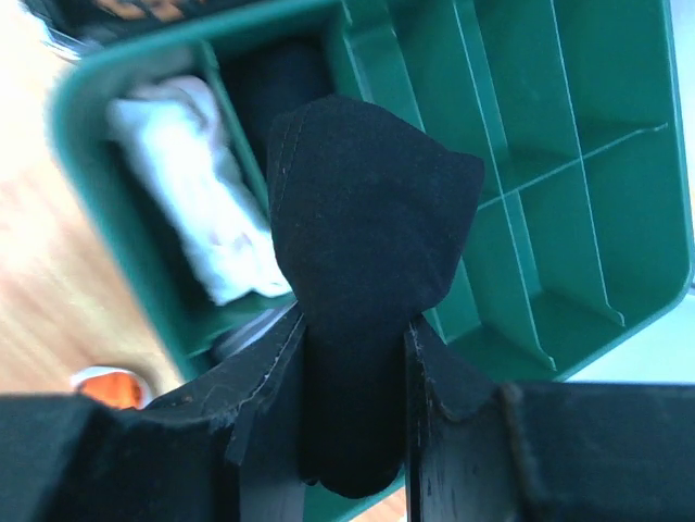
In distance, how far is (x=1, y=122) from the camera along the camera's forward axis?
228mm

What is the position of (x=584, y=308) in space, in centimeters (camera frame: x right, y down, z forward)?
(16.5, 3.3, 31.3)

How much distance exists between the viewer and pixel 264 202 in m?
0.22

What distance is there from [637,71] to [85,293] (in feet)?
1.11

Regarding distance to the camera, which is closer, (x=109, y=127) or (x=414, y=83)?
(x=109, y=127)

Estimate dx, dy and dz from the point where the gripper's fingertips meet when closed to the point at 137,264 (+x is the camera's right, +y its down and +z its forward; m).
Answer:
(-0.085, -0.016, 0.036)

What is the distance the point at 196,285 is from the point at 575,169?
0.23 m

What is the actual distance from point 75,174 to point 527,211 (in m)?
0.27

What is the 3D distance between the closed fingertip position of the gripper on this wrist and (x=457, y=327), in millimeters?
199

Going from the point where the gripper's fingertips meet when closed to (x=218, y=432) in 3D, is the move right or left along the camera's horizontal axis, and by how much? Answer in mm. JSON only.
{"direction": "left", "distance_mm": 19}

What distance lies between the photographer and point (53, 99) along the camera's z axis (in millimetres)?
160

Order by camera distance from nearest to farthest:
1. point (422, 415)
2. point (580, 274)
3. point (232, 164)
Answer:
point (422, 415)
point (232, 164)
point (580, 274)

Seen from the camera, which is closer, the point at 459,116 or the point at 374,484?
the point at 374,484

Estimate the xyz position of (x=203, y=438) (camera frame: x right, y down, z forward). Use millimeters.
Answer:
(-16, 20, 53)

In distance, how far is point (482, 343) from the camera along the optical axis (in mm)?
320

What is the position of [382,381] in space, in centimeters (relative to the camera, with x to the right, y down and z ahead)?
(0.9, 3.0, 11.8)

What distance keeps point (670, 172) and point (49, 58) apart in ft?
1.14

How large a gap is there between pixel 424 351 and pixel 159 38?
14.6 cm

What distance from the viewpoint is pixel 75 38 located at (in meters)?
0.20

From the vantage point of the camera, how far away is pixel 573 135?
26.6 centimetres

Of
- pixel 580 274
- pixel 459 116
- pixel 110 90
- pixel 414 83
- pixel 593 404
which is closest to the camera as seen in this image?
pixel 593 404

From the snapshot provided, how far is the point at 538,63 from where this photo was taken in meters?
0.27

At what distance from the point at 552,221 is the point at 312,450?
0.825 feet

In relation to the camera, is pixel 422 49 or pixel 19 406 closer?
pixel 19 406

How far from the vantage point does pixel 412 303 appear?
0.12 m

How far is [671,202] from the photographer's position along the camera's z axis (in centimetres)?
28.0

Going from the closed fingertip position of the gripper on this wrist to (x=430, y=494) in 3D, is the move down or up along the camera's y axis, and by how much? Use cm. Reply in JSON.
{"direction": "down", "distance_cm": 1.8}
